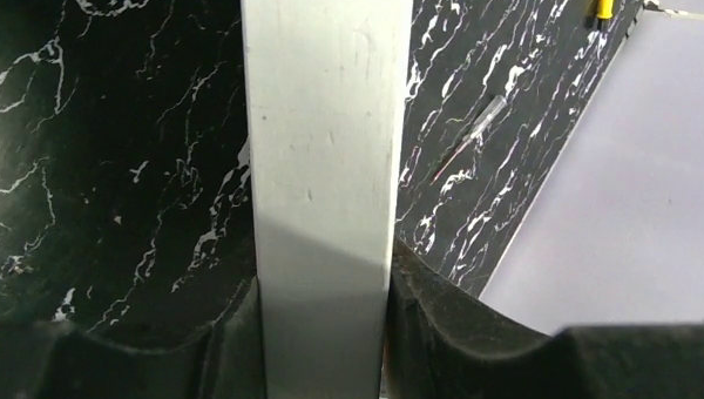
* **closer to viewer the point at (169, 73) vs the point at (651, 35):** the point at (169, 73)
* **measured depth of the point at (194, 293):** 0.092 m
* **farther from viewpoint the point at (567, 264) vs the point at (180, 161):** the point at (567, 264)
